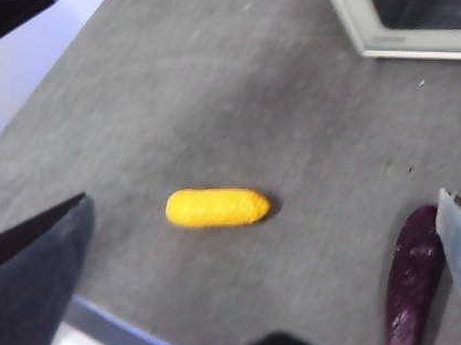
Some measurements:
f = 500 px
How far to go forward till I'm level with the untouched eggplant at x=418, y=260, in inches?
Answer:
Approx. 10 inches
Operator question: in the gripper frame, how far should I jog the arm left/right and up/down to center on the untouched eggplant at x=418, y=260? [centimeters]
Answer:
Right: 13 centimeters, down: 21 centimeters
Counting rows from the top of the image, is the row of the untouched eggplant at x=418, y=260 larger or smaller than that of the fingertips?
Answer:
Larger
